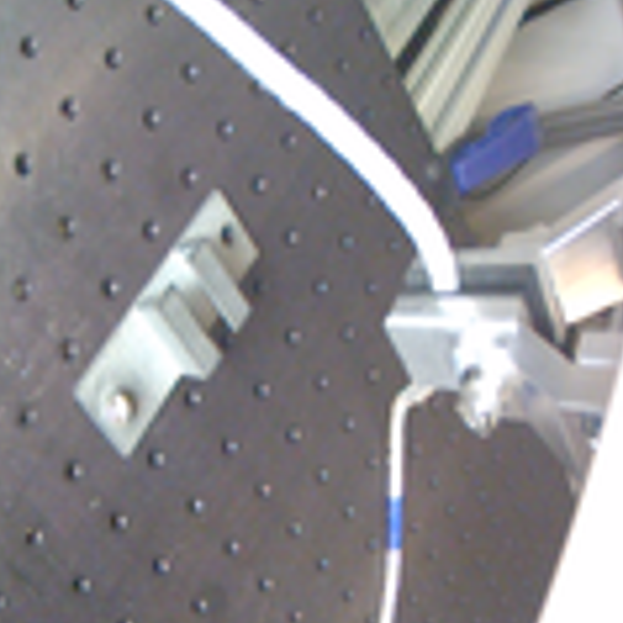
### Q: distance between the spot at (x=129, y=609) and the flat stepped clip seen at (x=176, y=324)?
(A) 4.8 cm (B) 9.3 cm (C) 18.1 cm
(B) 9.3 cm

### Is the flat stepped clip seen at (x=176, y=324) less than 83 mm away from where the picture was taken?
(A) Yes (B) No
(B) No

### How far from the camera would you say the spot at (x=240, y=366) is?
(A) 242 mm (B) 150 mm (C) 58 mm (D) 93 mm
(A) 242 mm

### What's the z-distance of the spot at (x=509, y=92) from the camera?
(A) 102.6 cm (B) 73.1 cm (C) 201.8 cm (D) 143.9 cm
(A) 102.6 cm

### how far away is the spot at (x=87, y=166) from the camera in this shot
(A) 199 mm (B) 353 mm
(A) 199 mm

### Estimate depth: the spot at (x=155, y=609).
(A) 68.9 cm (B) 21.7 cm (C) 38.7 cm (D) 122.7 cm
(B) 21.7 cm

